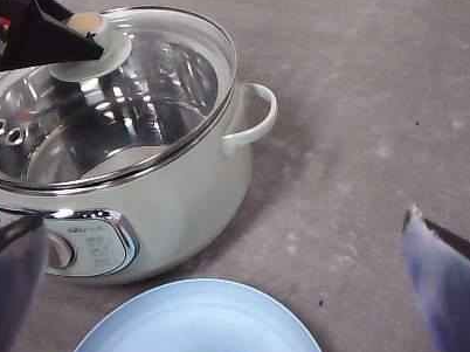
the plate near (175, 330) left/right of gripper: Left.
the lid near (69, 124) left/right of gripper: Left.
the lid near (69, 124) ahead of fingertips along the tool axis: 364 millimeters.
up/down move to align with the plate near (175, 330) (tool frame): Down: 229 millimeters.
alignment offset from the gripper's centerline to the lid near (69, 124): Left: 151 millimeters, then down: 115 millimeters.
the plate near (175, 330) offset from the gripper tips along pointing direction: 213 millimeters.
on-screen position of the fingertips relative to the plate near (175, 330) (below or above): Above.
